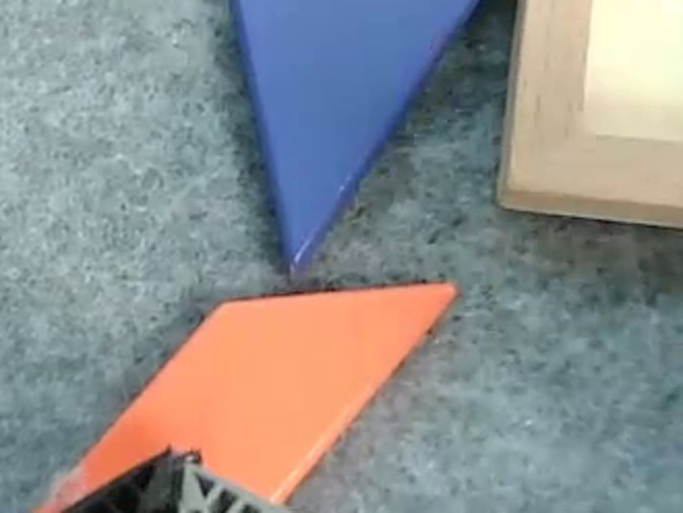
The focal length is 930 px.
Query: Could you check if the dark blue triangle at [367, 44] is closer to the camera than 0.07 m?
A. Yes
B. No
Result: B
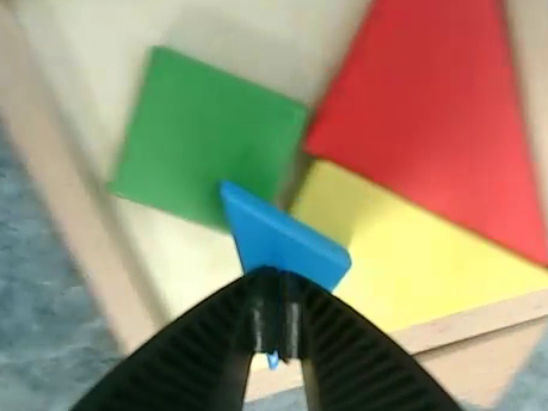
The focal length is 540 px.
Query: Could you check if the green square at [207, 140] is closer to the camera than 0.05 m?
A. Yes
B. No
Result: B
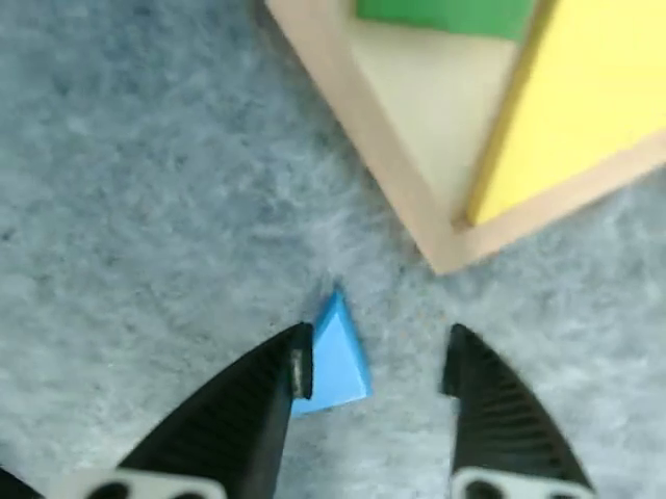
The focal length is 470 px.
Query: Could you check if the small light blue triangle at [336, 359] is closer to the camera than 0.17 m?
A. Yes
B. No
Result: A
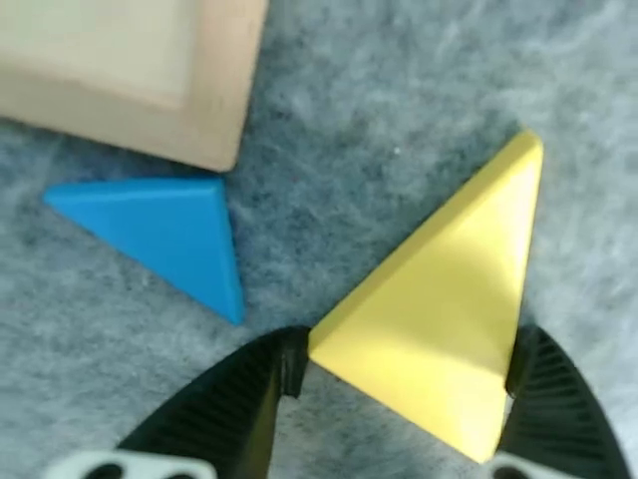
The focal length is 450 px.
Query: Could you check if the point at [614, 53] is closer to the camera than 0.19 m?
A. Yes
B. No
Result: A
